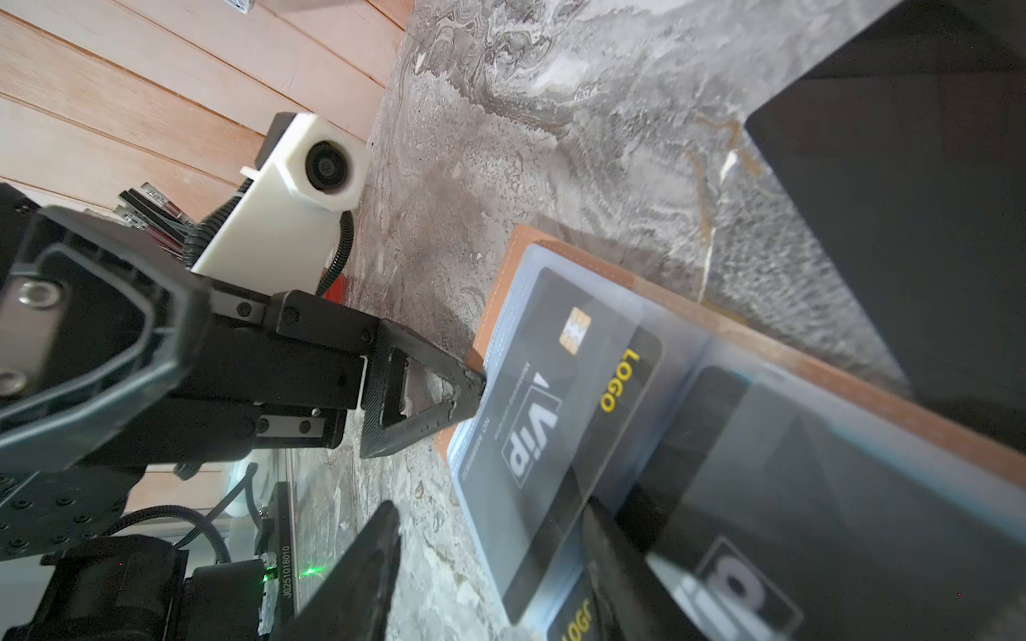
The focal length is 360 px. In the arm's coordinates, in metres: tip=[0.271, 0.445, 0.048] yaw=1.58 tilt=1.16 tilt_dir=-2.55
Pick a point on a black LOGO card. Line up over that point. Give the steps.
Black LOGO card: pixel (627, 382)
Spot straight below the gripper: (544, 514)
Gap right in the image ≈ 0.034 m
Gap up in the image ≈ 0.031 m
Image right, in the arm's axes = (cos(yaw), sin(yaw)) = (cos(1.58), sin(1.58)) = (-0.009, 1.000)
Image up, in the arm's axes = (-sin(yaw), cos(yaw)) = (-1.000, -0.009)
Move = gap right × image right + gap up × image up = 0.034 × (-0.009, 1.000) + 0.031 × (-1.000, -0.009) = (-0.031, 0.034) m
Goal = tip + move = (0.271, 0.445) + (-0.031, 0.034) = (0.240, 0.479) m
Distance to move = √((-0.031)² + 0.034²) = 0.046 m
Lined up before the move (within 0.02 m)? 0.046 ≥ 0.02, so no
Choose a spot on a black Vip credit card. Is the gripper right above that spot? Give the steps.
Black Vip credit card: pixel (549, 422)
Spot straight below the gripper: (544, 514)
Gap right in the image ≈ 0.005 m
Gap up in the image ≈ 0.025 m
Image right, in the arm's axes = (cos(yaw), sin(yaw)) = (cos(1.58), sin(1.58)) = (-0.009, 1.000)
Image up, in the arm's axes = (-sin(yaw), cos(yaw)) = (-1.000, -0.009)
Move = gap right × image right + gap up × image up = 0.005 × (-0.009, 1.000) + 0.025 × (-1.000, -0.009) = (-0.025, 0.005) m
Goal = tip + move = (0.271, 0.445) + (-0.025, 0.005) = (0.246, 0.450) m
Distance to move = √((-0.025)² + 0.005²) = 0.025 m
Lined up (within 0.02 m)? 0.025 ≥ 0.02, so no
